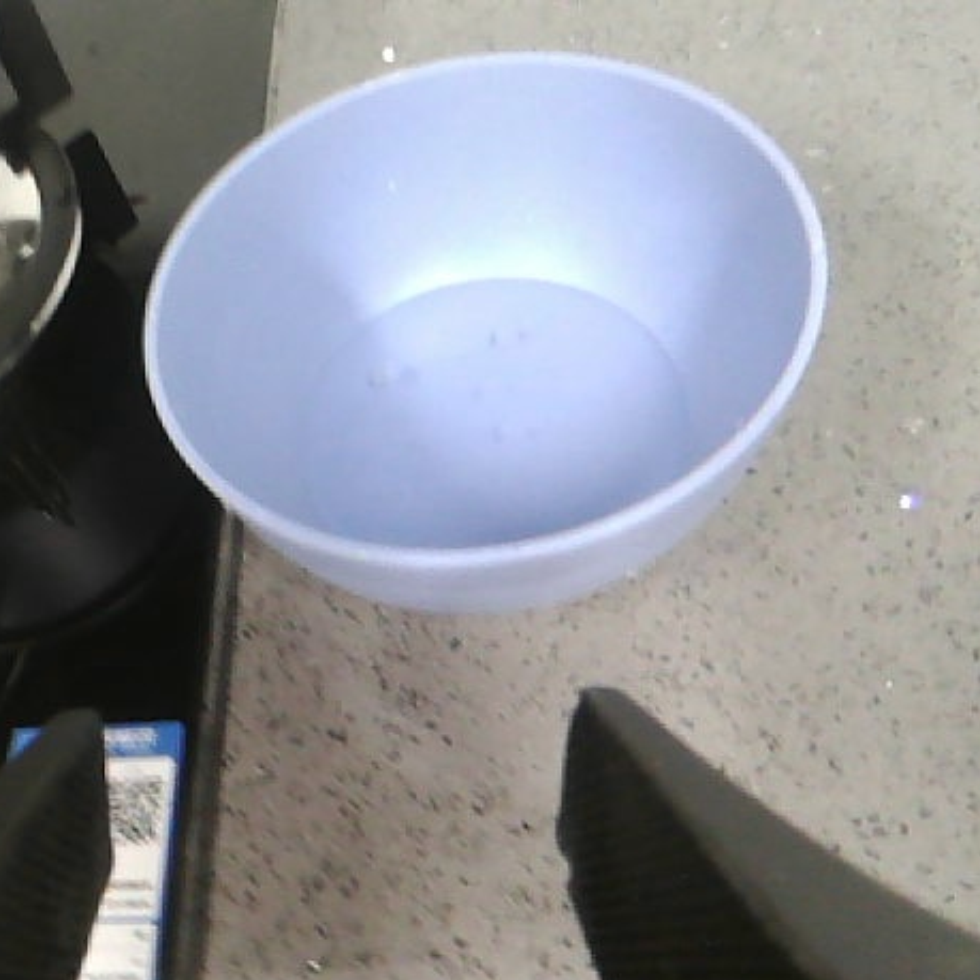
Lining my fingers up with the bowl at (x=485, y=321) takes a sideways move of 2 in right.
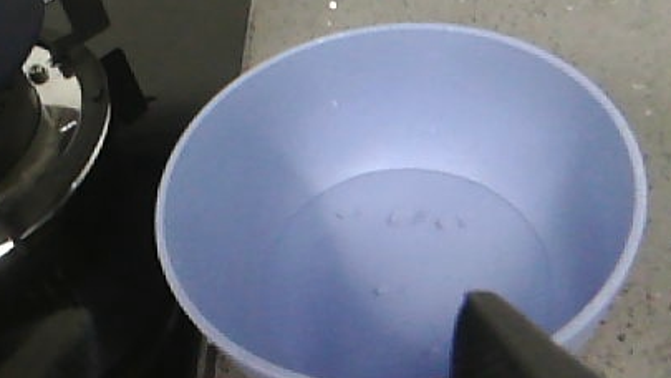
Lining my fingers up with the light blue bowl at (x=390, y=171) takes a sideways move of 2 in right.
